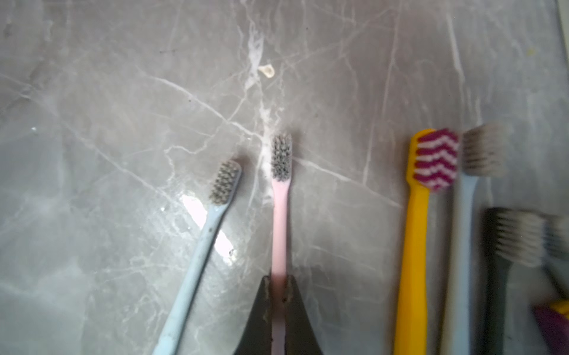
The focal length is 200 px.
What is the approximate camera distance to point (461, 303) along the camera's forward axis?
9.0cm

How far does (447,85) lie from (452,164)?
4.1 cm

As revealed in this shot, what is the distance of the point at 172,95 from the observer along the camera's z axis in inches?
4.00

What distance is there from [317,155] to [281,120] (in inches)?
0.94

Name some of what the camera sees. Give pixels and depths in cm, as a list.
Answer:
- pink toothbrush [279,214]: 9.6 cm
- light blue toothbrush [203,246]: 9.9 cm

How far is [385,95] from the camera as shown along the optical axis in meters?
0.097

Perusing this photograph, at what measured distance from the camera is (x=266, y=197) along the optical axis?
0.324 ft

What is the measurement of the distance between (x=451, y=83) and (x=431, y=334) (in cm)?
11.2

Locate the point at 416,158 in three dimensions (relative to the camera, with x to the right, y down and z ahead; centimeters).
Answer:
(6.0, -0.6, 8.7)

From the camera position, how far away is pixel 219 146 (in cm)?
10.0

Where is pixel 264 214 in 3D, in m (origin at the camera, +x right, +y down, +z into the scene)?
(-0.007, 0.019, 0.099)

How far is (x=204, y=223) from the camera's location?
100 millimetres

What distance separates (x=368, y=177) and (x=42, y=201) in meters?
0.168

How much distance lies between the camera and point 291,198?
98 millimetres

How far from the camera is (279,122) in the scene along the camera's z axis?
0.099m
